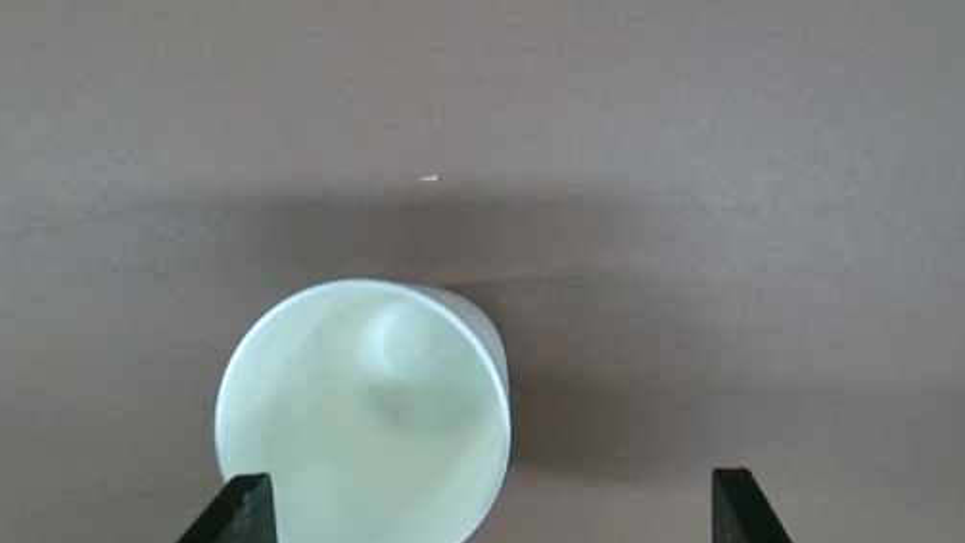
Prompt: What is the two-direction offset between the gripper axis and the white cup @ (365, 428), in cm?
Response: 4.7cm to the left, then 2.2cm down

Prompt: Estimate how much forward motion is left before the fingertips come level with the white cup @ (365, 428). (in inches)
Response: 3.3in

